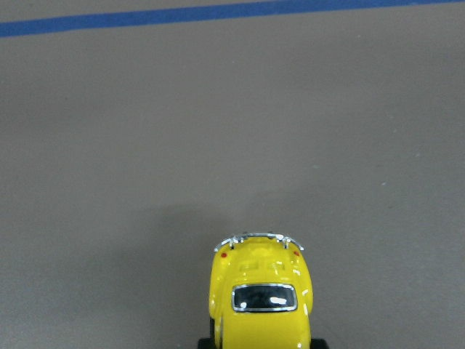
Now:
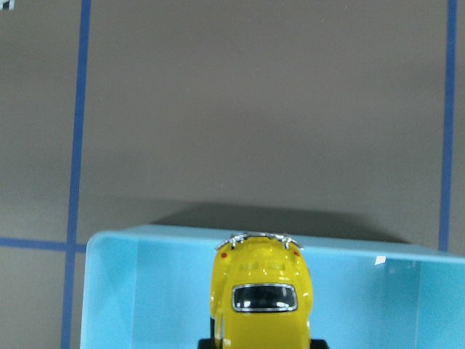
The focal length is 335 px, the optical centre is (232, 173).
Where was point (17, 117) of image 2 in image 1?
out of view
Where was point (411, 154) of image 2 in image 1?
out of view
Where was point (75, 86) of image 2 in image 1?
out of view
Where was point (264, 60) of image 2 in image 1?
hidden
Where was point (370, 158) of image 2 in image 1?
out of view
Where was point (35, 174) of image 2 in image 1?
out of view
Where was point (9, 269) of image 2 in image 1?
out of view
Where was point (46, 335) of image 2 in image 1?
out of view
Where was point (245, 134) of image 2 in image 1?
out of view
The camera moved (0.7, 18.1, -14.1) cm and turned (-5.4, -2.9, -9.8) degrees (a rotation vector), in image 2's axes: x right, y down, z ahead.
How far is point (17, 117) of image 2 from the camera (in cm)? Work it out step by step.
Match in image 1: out of view, so can't triangulate
Depth ≈ 36.4 cm
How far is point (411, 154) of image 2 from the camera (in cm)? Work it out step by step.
Match in image 1: out of view, so can't triangulate
Depth ≈ 35.5 cm
